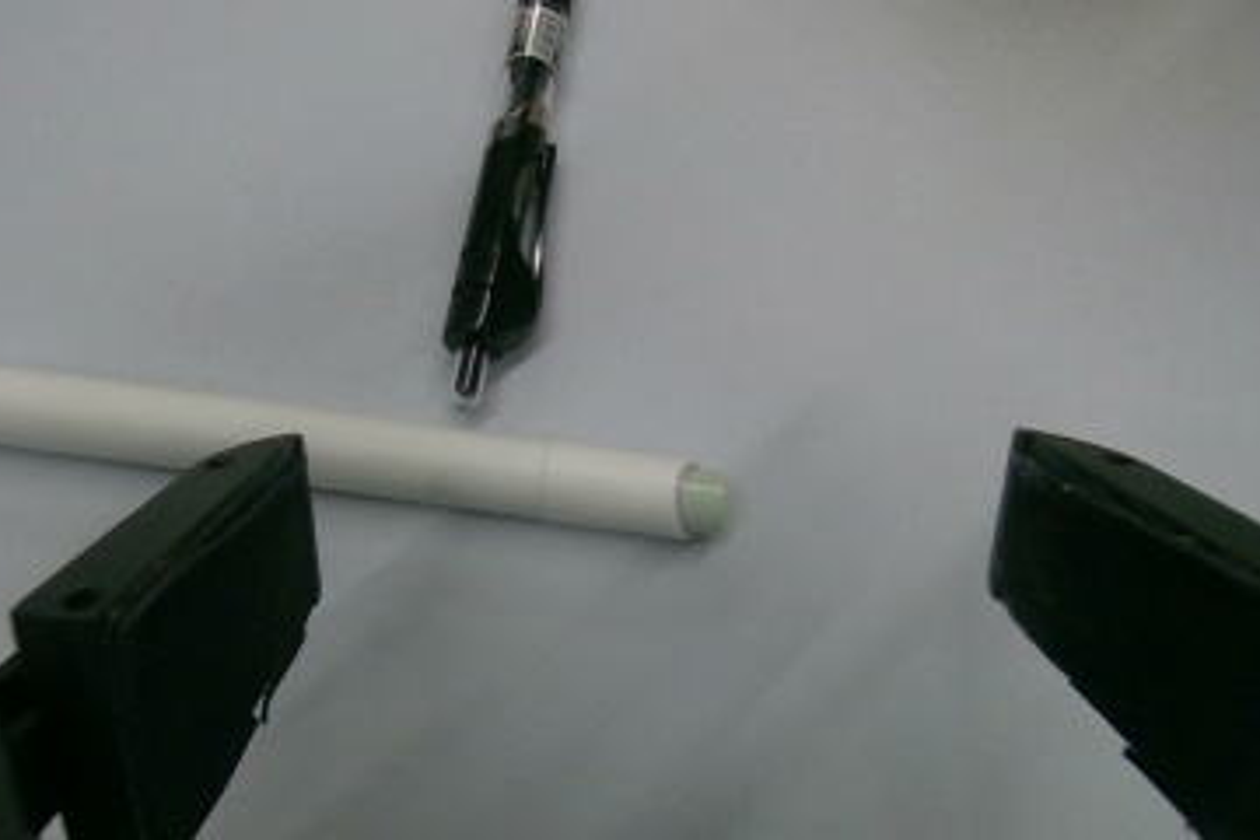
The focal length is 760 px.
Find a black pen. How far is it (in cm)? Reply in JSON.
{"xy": [498, 271], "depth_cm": 13.5}
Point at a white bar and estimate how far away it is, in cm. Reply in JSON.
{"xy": [540, 481], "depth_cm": 11.8}
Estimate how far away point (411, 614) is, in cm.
11.9
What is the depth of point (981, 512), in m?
0.128
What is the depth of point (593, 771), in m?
0.110
